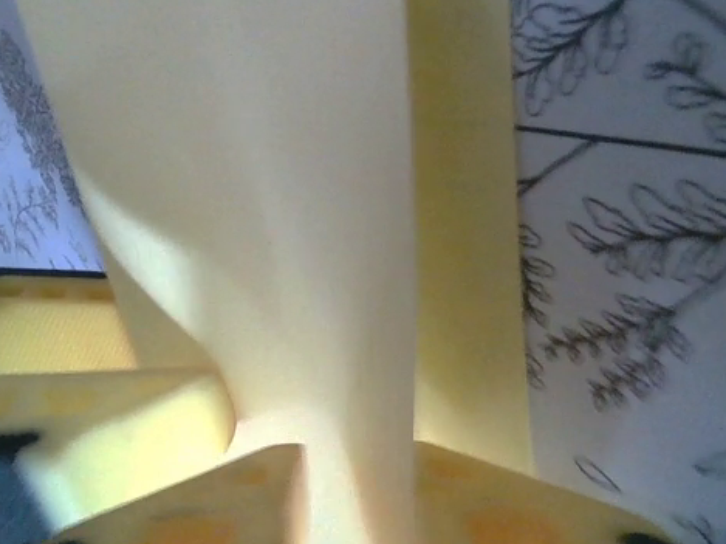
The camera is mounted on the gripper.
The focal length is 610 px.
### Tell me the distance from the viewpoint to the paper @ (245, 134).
9.3 centimeters.

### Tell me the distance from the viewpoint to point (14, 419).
9.4 centimeters.

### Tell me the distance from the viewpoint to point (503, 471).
8.0 centimeters.

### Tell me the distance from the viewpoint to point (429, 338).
8.9 centimeters.

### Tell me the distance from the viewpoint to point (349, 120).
7.9 centimeters.

